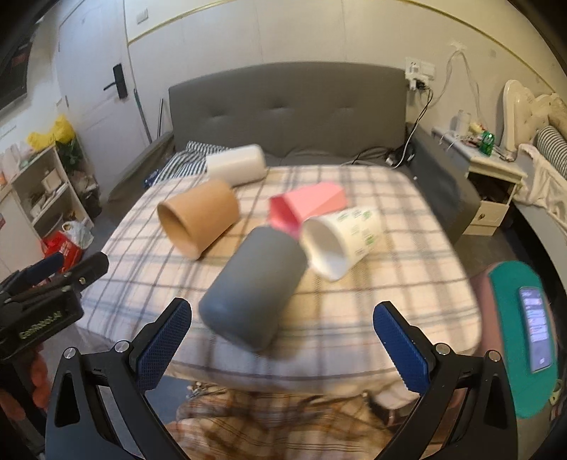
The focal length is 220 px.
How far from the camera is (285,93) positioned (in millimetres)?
798

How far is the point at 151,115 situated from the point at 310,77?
0.94 m

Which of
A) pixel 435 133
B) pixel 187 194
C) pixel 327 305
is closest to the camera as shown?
pixel 327 305

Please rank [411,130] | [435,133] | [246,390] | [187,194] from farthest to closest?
1. [435,133]
2. [411,130]
3. [187,194]
4. [246,390]

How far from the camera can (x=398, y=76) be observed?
2.166ft

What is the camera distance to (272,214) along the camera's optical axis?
0.29m

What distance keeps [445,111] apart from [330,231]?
3.927 feet

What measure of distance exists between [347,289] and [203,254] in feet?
0.63

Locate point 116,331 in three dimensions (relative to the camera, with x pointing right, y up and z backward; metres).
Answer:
(-0.210, -0.117, -0.195)

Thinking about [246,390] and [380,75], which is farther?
[380,75]

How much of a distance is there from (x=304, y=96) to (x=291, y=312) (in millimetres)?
901

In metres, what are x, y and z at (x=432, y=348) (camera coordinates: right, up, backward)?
(0.057, -0.042, -0.061)

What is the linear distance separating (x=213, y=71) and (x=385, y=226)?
1087mm

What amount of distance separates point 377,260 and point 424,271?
6.5cm

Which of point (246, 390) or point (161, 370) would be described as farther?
point (246, 390)

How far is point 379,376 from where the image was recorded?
0.16 metres

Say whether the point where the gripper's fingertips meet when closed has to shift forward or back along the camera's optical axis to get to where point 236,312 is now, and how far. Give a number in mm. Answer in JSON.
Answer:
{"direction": "forward", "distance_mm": 21}

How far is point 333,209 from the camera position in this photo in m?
0.28

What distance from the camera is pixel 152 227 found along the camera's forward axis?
338 mm

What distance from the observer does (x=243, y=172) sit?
37.4 centimetres

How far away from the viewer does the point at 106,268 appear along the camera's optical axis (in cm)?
13.5

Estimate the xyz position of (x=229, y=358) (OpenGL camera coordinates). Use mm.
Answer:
(-51, -114, -180)

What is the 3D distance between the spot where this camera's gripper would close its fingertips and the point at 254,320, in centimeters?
4.1

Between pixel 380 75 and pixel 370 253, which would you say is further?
pixel 380 75

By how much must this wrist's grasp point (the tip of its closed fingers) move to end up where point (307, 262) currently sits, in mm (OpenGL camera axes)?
(21, 13, -79)

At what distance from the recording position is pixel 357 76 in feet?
2.29

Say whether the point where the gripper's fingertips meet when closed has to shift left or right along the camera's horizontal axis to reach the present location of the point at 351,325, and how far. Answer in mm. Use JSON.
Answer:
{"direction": "right", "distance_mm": 65}
